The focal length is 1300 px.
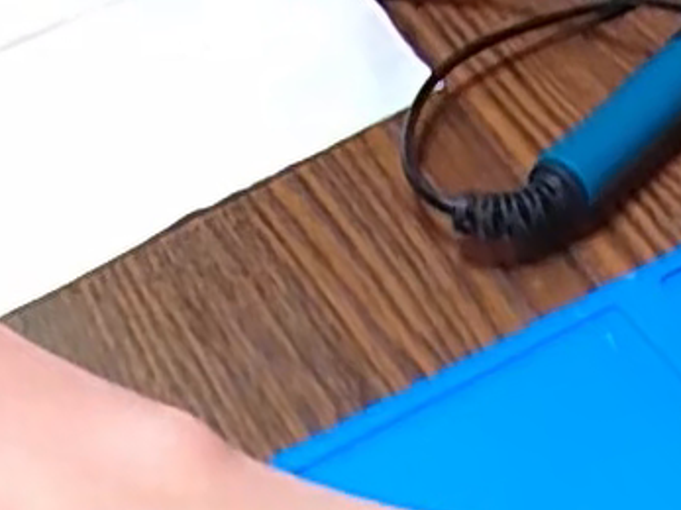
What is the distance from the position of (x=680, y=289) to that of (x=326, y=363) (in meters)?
0.087

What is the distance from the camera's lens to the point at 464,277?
0.319 meters

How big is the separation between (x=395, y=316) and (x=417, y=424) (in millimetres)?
31

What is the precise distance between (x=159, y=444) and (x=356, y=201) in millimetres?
110

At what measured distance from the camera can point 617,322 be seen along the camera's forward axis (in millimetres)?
306

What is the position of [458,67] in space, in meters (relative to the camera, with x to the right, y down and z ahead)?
(0.033, -0.052, 0.357)

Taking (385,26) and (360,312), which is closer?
(360,312)

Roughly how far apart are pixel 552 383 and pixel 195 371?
0.082m

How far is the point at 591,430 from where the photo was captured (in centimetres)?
29.2

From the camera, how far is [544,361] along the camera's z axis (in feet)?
0.987

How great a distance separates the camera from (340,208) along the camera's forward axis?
332 mm

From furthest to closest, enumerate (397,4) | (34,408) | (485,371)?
(397,4) > (485,371) > (34,408)

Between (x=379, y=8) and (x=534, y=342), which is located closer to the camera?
(x=534, y=342)

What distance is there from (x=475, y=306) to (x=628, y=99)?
6.9cm

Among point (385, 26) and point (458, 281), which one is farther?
point (385, 26)

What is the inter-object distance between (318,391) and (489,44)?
0.398ft

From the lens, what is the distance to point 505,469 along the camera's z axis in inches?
11.39

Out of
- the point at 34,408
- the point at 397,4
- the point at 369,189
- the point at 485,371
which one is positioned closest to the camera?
the point at 34,408

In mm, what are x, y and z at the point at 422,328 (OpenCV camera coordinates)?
(20, 17, 308)

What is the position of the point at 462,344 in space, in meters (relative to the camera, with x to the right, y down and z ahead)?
(0.029, 0.021, 0.305)

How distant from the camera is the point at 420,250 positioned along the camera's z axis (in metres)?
0.324

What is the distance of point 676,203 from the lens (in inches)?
13.20

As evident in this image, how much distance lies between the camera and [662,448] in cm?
29.1
